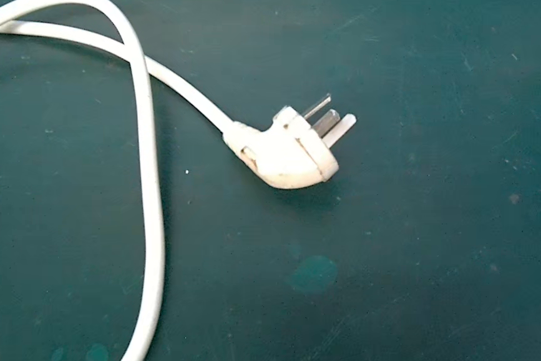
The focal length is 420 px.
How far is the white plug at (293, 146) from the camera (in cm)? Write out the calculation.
True size ≈ 4.7 cm
Opposite edges: (244, 162), (346, 131)
Apparent size = √((346 - 244)² + (162 - 131)²) = 107 px
Depth = focal length · true size / apparent size = 420 · 4.7 / 107 = 18.4 cm
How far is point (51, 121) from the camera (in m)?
0.215
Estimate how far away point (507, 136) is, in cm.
21.8
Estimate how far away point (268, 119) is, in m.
0.218
